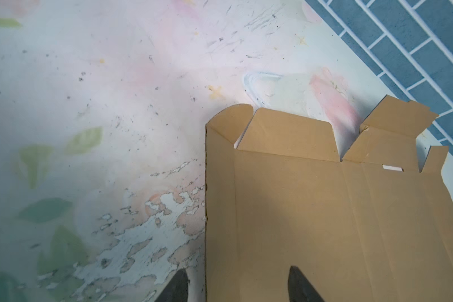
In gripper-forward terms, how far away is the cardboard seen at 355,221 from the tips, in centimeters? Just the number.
12.5
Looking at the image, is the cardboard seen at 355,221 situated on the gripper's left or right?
right
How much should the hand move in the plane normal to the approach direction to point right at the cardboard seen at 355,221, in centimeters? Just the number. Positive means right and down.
15.6, 8.2
